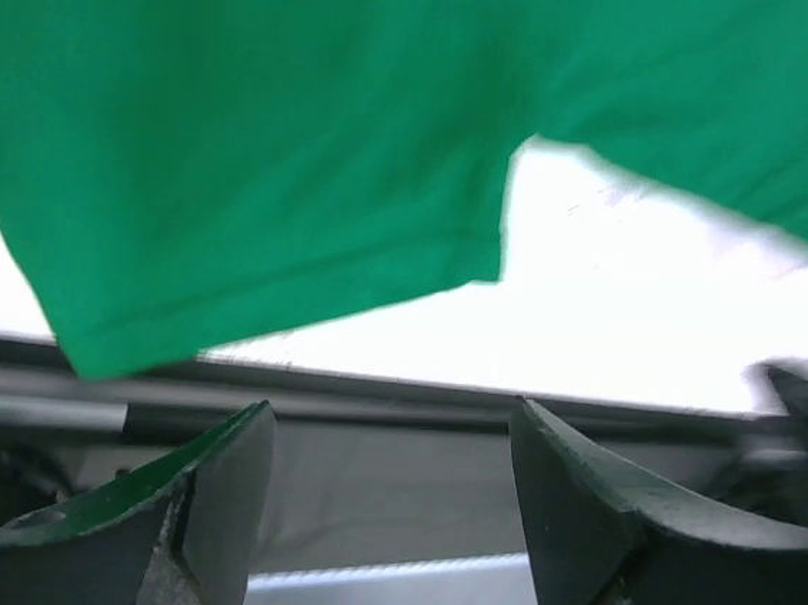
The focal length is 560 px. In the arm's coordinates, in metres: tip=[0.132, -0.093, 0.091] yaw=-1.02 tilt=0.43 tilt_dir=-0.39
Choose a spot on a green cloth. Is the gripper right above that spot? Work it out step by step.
Green cloth: pixel (206, 171)
Going straight down, the gripper lands at: (313, 276)
Gap right in the picture ≈ -0.031 m
Gap up in the picture ≈ 0.045 m
Picture right, in the arm's axes = (cos(yaw), sin(yaw)) = (cos(-1.02), sin(-1.02)) = (0.523, -0.852)
Picture up, in the arm's axes = (-sin(yaw), cos(yaw)) = (0.852, 0.523)
Move = gap right × picture right + gap up × picture up = -0.031 × (0.523, -0.852) + 0.045 × (0.852, 0.523) = (0.022, 0.050) m
Target = tip + move = (0.132, -0.093) + (0.022, 0.050) = (0.154, -0.043) m
Distance to move = √(0.022² + 0.050²) = 0.055 m
Lined up (within 0.02 m)? 0.055 ≥ 0.02, so no
